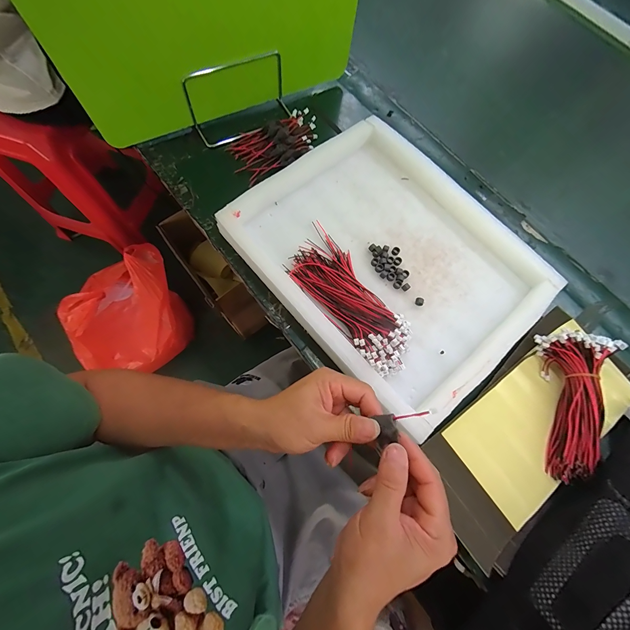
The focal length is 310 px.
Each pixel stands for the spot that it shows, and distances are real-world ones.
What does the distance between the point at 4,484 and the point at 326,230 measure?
1.230ft

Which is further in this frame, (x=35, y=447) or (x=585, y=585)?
(x=585, y=585)

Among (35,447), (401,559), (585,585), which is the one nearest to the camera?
(401,559)

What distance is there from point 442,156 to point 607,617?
555mm

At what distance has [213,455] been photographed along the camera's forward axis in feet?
1.29

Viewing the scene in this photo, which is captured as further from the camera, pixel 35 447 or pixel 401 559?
pixel 35 447

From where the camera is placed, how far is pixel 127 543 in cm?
23.8

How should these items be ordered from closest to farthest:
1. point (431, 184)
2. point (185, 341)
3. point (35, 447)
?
point (35, 447)
point (431, 184)
point (185, 341)

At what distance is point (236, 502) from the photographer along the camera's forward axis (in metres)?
0.37

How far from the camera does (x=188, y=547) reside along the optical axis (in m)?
0.29

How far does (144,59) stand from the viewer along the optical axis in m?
0.40

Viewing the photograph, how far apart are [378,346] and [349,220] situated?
185 mm

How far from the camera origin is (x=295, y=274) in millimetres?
377

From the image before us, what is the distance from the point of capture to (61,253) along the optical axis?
4.344 feet

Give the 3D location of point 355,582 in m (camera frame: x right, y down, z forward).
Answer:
(0.028, 0.182, 0.208)

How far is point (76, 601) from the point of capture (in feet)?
0.58

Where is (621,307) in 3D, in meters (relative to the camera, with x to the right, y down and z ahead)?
(0.431, -0.010, 0.429)

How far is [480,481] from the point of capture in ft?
1.11

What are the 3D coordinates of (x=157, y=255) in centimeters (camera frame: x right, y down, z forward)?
(-50.2, -18.8, 97.3)

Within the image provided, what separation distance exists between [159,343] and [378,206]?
804 millimetres

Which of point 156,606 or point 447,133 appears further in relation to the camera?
point 447,133

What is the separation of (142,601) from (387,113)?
0.66m

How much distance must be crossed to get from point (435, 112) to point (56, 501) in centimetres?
75.7
